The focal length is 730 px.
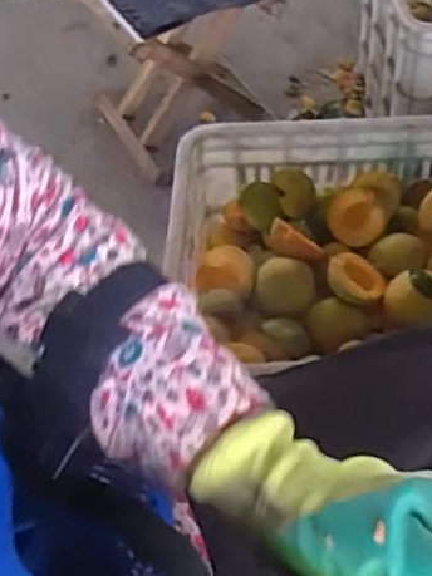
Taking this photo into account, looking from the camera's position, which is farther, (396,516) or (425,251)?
(425,251)

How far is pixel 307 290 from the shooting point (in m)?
0.76

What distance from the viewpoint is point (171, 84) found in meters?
1.49

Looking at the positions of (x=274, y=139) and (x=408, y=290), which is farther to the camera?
(x=274, y=139)

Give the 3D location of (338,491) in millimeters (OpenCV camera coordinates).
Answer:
(46, 77, 272)

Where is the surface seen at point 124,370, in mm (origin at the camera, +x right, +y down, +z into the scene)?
(-40, 37, 326)

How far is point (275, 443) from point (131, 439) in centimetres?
7.9

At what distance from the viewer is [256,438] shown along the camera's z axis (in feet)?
0.98

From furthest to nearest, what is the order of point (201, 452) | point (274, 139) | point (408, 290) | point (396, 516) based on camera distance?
point (274, 139) → point (408, 290) → point (201, 452) → point (396, 516)

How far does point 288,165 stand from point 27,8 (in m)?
1.04

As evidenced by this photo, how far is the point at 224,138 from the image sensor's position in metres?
0.84

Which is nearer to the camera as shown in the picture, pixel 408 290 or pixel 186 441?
pixel 186 441

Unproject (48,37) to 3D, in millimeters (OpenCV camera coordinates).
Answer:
(-372, -558, 1658)

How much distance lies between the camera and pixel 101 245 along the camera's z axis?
350 mm

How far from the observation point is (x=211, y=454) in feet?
0.99

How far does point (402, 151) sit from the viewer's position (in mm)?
849

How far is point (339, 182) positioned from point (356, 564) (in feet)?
2.21

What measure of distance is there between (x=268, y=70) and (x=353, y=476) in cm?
116.5

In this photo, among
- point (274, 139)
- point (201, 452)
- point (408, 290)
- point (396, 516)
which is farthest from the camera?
point (274, 139)

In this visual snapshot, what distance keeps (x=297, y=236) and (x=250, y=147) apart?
0.455 ft

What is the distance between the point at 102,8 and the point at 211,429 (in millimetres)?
935

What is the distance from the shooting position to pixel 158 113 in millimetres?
1535

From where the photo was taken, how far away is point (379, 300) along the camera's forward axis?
2.415 feet
